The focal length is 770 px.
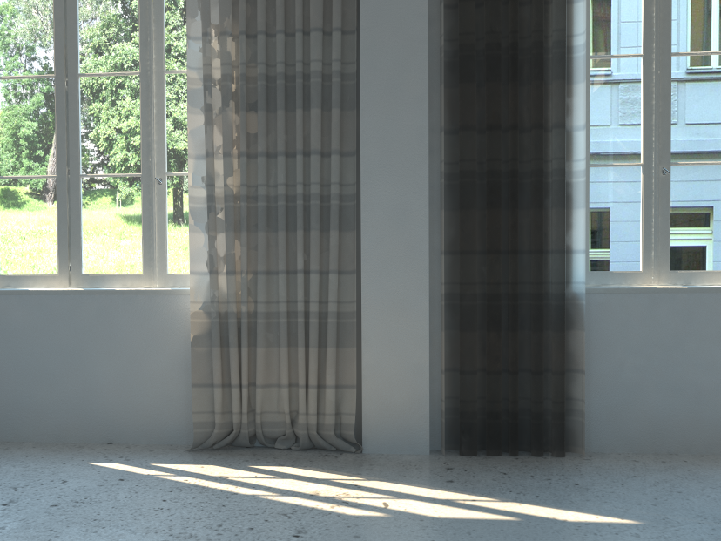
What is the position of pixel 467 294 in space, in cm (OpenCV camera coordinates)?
(58, 13, 424)

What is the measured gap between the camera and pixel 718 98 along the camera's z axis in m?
4.37

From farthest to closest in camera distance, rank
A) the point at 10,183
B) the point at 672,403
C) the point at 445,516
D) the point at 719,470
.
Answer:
the point at 10,183 > the point at 672,403 > the point at 719,470 > the point at 445,516

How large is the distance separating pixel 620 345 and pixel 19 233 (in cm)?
360

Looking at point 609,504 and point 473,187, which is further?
point 473,187

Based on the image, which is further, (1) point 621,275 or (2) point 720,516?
(1) point 621,275

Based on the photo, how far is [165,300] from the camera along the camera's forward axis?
4.50 meters

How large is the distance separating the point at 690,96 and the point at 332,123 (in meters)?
2.00

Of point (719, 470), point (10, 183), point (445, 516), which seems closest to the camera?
point (445, 516)

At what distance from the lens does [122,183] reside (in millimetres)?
4617

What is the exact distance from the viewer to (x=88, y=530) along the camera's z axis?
3.03 m

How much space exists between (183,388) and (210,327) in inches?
16.5

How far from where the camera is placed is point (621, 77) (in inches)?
174

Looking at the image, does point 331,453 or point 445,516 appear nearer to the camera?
point 445,516

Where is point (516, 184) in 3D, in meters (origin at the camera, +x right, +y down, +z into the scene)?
(0.84, -0.46, 4.22)

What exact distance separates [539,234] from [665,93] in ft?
3.58

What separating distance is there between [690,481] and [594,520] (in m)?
0.86

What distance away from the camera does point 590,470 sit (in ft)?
12.9

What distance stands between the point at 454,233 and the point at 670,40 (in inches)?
62.9

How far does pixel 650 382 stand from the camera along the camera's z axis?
170 inches

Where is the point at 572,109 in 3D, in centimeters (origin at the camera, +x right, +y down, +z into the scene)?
(116, -88, 431)

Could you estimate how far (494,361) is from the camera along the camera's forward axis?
13.9 ft

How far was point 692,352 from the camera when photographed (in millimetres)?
4289
